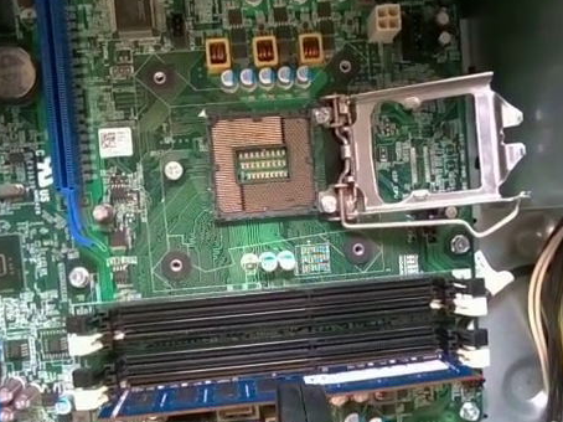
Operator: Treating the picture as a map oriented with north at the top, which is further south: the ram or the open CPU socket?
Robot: The ram.
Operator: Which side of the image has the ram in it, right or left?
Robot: Left.
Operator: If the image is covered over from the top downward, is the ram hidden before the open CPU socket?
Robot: No.
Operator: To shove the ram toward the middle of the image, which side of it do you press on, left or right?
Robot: Left.
